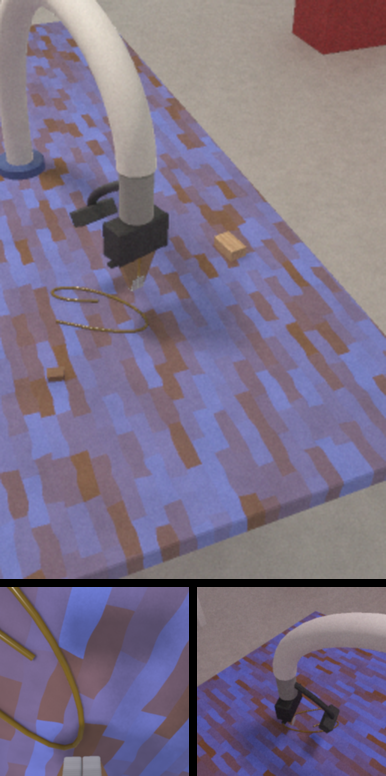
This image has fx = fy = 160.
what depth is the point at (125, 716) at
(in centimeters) 14 centimetres.
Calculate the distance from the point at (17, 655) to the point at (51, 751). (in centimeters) 10 centimetres.
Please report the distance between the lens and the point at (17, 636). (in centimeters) 10 centimetres.
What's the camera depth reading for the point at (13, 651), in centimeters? 11 centimetres.
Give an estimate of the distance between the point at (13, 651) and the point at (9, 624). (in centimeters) 2 centimetres.
